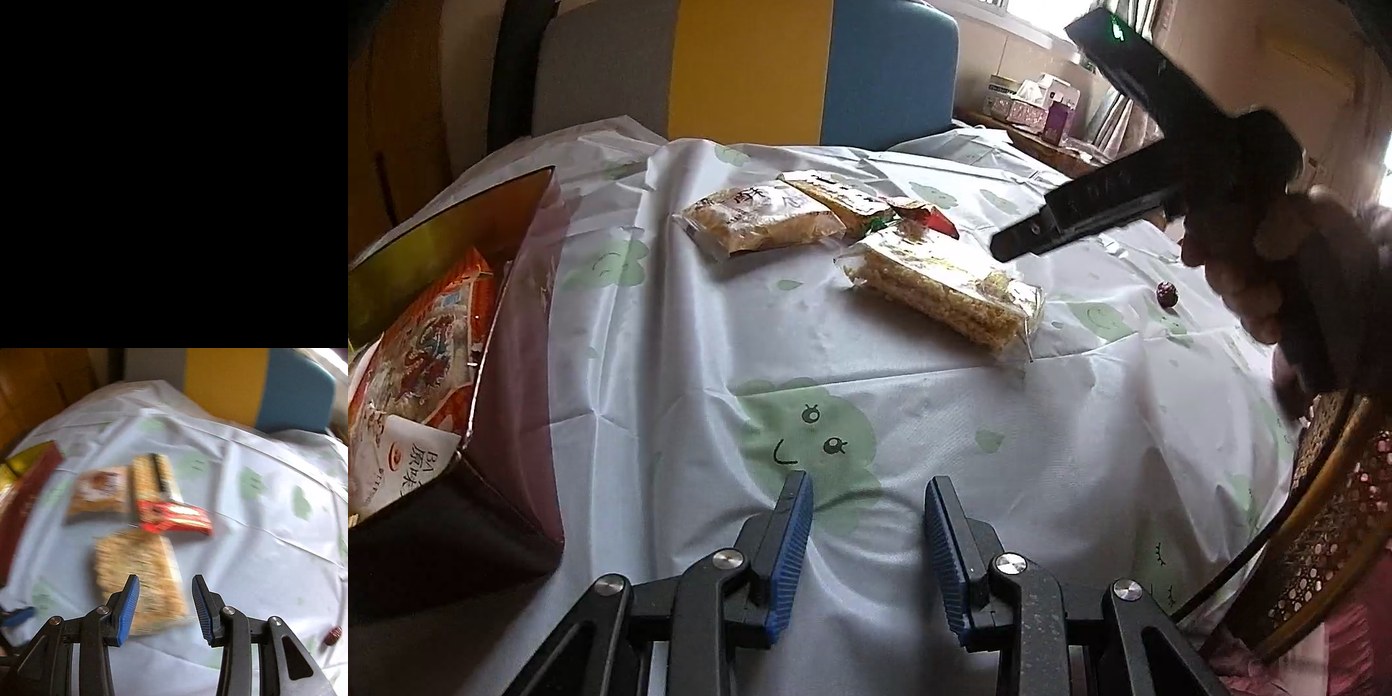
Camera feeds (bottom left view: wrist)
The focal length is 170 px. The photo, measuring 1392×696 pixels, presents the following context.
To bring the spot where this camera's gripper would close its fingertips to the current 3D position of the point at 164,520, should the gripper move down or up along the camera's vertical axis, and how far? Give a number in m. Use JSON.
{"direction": "up", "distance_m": 0.047}

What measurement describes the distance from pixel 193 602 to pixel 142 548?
0.072 meters

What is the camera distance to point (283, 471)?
0.233 m

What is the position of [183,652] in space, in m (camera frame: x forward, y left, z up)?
(0.119, -0.010, -0.121)

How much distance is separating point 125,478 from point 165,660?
20.9 cm

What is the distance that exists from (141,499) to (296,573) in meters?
0.209

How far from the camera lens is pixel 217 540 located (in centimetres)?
17.6

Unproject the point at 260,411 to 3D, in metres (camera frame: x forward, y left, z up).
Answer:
(0.556, -0.405, 0.517)

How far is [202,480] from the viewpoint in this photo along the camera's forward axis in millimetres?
216

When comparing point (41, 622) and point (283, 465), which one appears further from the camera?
point (283, 465)

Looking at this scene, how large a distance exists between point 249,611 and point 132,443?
0.299 meters

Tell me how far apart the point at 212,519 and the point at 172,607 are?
0.106 m

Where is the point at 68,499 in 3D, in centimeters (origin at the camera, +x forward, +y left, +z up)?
(20.0, 15.1, 3.5)

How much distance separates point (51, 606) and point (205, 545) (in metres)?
0.193

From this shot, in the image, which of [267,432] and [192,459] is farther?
[267,432]

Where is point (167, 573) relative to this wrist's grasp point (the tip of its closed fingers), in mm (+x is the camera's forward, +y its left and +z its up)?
(16, 0, 1)

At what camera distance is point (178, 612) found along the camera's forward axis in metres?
0.126

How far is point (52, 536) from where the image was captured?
0.576 ft

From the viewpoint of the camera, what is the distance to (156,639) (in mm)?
125

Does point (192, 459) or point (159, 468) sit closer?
point (159, 468)

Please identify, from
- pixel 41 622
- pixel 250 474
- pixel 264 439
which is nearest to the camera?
pixel 41 622

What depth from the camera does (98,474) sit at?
192mm

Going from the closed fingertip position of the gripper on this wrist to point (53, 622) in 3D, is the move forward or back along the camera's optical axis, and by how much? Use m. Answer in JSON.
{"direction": "back", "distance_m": 0.072}

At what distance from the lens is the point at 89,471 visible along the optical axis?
19.8 centimetres

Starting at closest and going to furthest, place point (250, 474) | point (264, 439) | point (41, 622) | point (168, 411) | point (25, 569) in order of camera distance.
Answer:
point (41, 622), point (25, 569), point (250, 474), point (264, 439), point (168, 411)

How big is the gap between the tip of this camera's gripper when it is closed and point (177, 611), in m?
0.031

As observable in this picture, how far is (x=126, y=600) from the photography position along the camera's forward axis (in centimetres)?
8.1
